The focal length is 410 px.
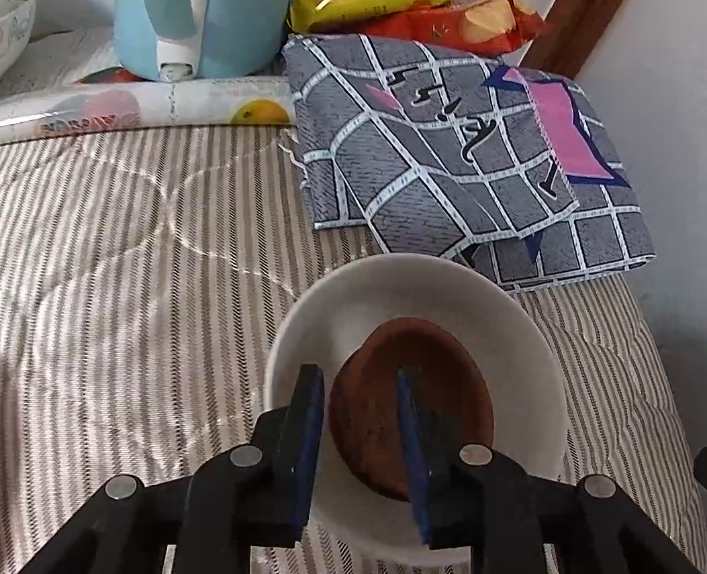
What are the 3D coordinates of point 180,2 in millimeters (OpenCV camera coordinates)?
(-97, -157, 174)

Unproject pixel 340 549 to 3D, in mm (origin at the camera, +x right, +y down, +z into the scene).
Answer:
(-6, 115, 154)

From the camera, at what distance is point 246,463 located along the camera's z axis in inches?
2.99

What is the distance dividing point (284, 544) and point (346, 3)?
34.9 cm

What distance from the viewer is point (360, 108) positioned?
0.20 metres

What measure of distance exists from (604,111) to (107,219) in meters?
0.53

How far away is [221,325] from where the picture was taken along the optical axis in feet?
0.64

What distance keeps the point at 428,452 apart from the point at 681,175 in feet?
1.44

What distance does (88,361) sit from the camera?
16.5cm

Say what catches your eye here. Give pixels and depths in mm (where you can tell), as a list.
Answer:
- small brown bowl (432, 397)
- white bowl (505, 323): 174 mm
- folded checked cloth (465, 156): 247 mm

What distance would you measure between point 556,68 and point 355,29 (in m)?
0.32

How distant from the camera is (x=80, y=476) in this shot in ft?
0.45

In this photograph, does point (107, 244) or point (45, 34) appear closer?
point (107, 244)

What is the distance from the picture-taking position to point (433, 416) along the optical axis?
95mm

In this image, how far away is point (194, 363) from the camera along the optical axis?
18.1 centimetres

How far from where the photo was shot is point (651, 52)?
32.0 cm

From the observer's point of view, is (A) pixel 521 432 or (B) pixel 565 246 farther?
(B) pixel 565 246

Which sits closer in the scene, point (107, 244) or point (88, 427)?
point (88, 427)
